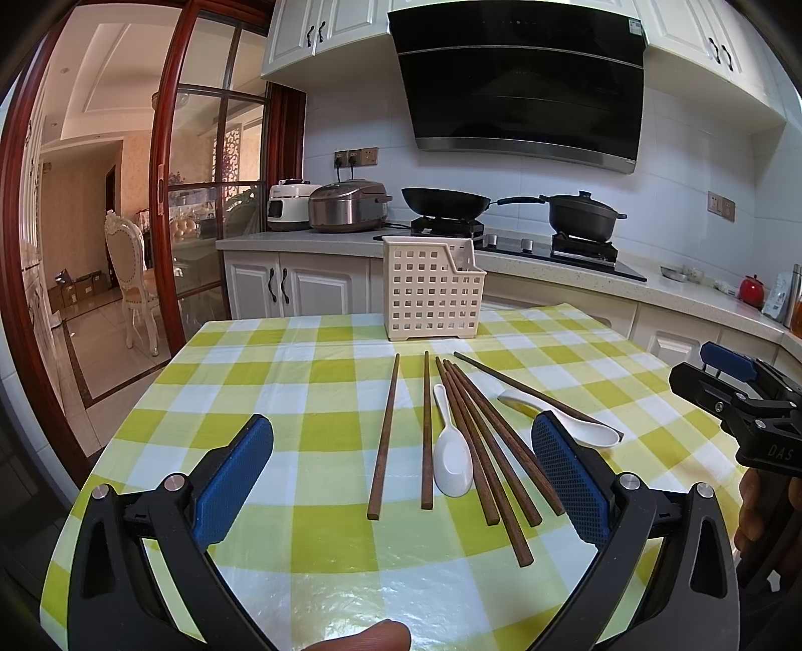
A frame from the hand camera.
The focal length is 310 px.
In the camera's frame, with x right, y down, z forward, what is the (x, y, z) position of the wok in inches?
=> (5.3, -15.6, 35.3)
